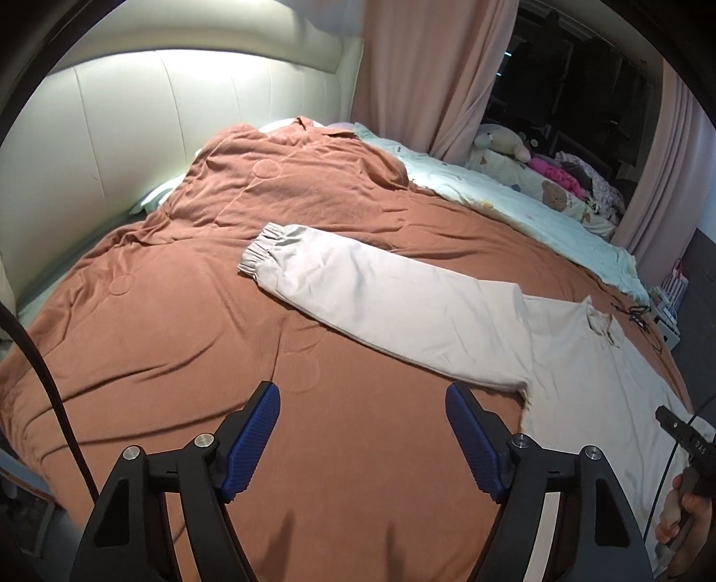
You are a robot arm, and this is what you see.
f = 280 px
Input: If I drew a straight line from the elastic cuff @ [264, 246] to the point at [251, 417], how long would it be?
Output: 343 mm
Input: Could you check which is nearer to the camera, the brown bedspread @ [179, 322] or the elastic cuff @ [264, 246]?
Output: the brown bedspread
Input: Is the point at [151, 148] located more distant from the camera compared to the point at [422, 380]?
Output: yes
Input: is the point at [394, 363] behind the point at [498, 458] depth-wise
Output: yes
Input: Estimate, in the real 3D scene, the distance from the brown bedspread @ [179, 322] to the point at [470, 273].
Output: 507 mm
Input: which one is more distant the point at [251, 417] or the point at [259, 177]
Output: the point at [259, 177]
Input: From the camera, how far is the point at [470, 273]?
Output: 519 mm
